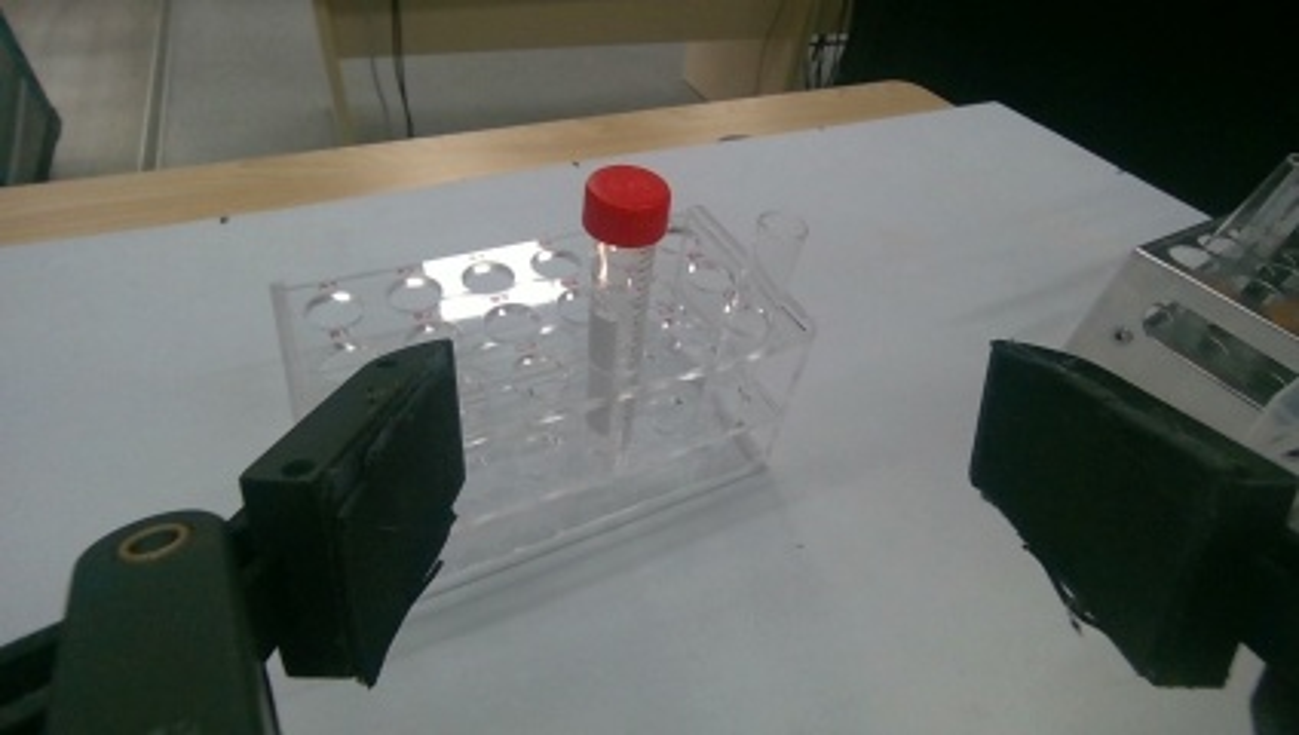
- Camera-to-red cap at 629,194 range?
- 6.2 inches.
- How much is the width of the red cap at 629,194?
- 0.8 inches.
